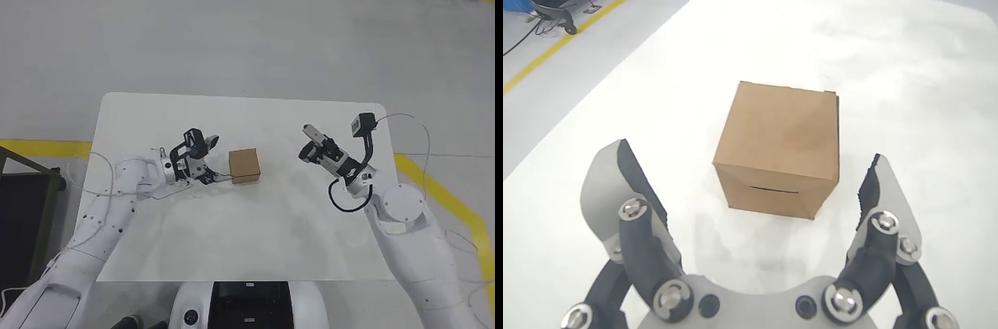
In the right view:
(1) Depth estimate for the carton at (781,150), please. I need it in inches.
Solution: 6 inches.
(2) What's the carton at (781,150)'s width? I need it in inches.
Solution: 3 inches.
